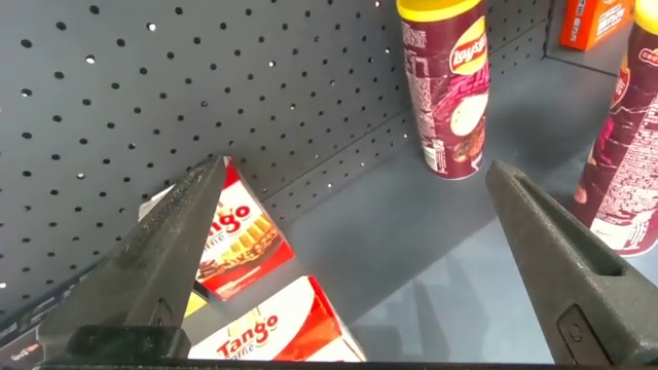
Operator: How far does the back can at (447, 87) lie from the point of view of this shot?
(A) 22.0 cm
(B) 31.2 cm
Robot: (B)
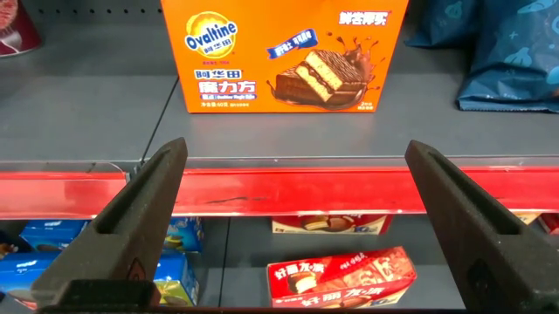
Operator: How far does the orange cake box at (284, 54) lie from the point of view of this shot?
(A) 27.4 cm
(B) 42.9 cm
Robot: (A)
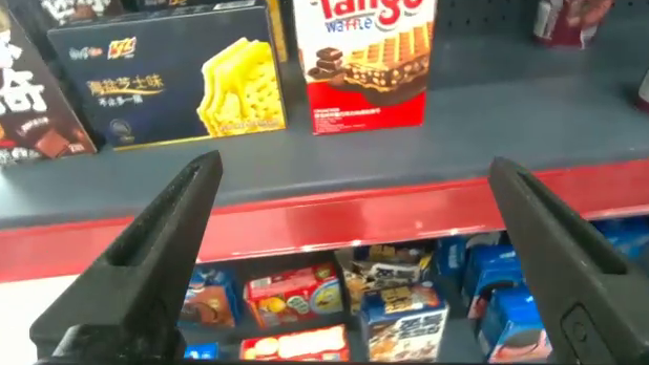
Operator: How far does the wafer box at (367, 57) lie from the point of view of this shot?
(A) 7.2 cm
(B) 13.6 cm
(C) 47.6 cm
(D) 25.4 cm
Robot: (D)
